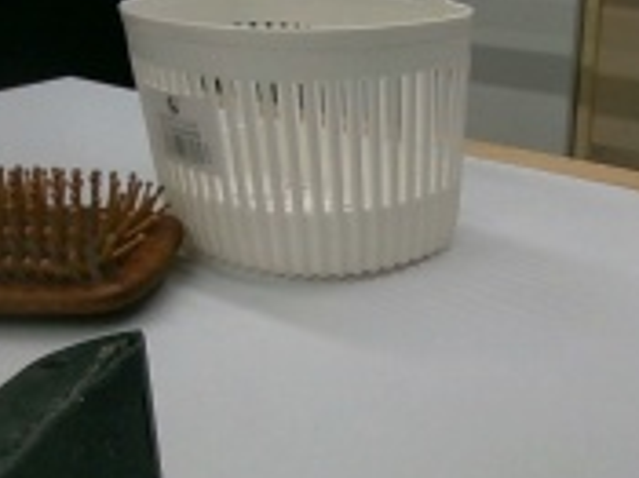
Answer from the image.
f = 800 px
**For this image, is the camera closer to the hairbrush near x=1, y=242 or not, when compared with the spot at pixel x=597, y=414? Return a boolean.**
false

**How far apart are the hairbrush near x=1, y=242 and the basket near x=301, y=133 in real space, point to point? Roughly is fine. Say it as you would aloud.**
one hundred eighteen millimetres

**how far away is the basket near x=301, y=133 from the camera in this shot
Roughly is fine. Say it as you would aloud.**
three hundred four millimetres

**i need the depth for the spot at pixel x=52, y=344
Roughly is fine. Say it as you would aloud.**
two hundred ninety-five millimetres

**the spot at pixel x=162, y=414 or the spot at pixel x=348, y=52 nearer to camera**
the spot at pixel x=162, y=414

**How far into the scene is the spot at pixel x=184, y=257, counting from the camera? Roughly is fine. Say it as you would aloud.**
three hundred sixty millimetres

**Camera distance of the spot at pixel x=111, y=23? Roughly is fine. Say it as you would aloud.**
one thousand six hundred seventy-three millimetres

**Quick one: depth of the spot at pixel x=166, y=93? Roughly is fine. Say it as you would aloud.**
three hundred twenty-four millimetres

